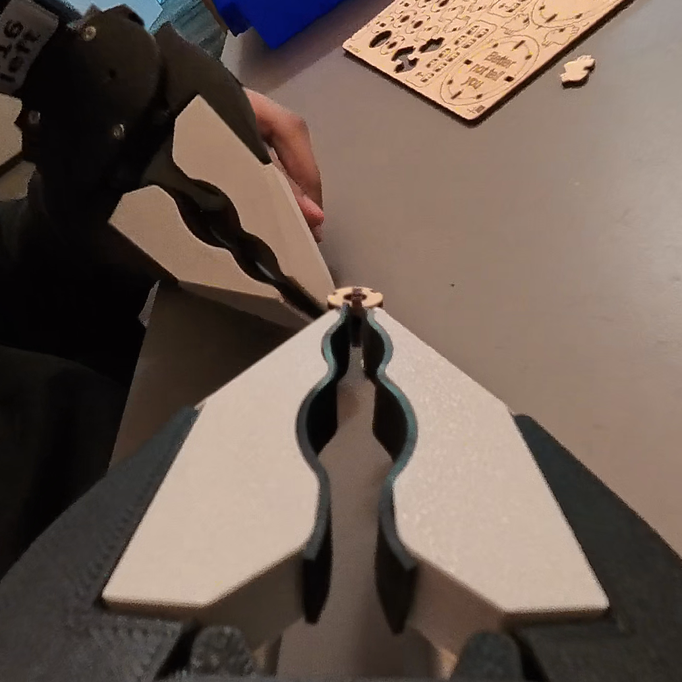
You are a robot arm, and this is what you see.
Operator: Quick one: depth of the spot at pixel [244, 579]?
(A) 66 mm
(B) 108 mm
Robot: (A)
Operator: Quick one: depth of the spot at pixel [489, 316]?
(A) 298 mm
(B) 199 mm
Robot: (B)
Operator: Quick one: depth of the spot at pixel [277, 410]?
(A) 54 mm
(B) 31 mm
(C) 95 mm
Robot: (C)
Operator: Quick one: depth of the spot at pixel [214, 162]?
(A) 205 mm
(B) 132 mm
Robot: (A)
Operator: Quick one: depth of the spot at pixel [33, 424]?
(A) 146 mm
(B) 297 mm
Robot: (B)
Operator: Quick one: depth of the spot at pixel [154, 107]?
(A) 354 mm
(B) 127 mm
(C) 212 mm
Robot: (C)
